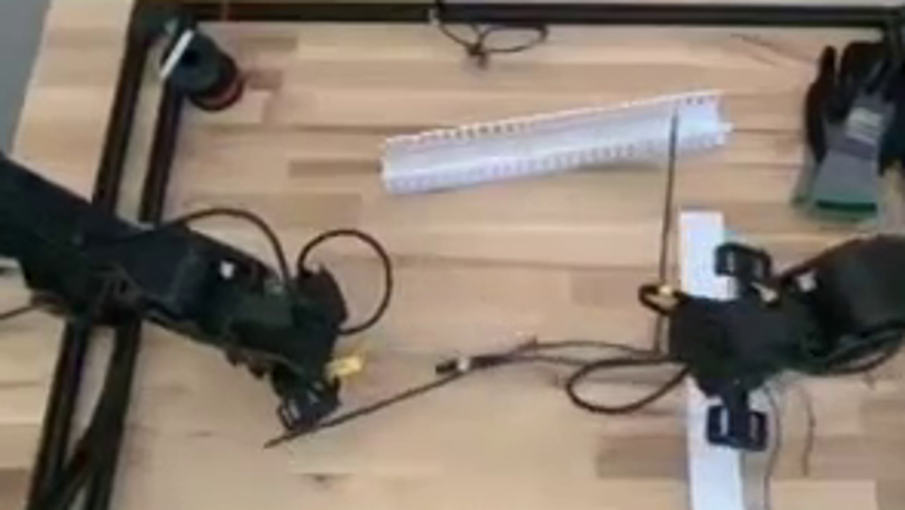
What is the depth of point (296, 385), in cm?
92.3
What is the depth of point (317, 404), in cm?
90.0
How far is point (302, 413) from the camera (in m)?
0.900
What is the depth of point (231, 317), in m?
0.823
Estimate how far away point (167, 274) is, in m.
0.786
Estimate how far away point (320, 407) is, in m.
0.897
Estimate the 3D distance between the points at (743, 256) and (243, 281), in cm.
44.3
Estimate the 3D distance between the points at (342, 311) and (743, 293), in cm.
37.5
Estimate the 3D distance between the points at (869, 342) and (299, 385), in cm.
51.2
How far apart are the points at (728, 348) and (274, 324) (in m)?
0.367
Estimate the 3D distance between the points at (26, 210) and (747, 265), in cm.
59.8
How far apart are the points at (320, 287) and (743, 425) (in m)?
0.412
